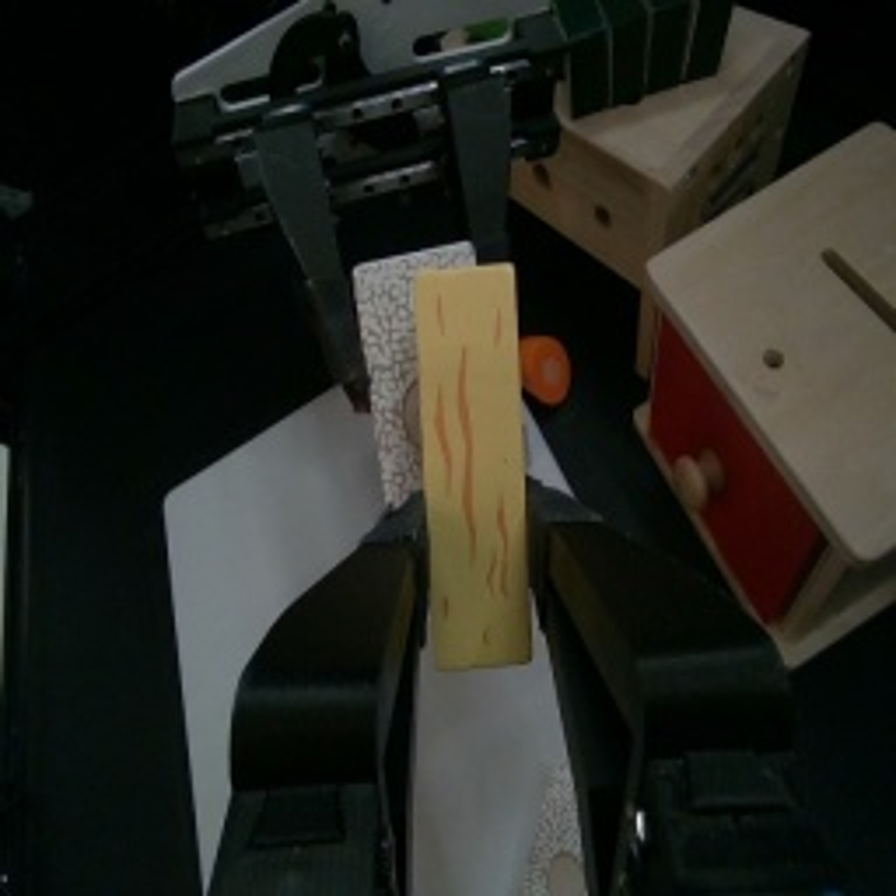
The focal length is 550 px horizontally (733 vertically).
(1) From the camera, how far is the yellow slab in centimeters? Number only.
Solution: 13.1
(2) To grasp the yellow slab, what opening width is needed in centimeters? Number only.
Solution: 2.3
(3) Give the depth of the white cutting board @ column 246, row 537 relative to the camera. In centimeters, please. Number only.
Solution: 38.8
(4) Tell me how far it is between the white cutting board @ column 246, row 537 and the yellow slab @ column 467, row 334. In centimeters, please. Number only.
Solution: 30.4
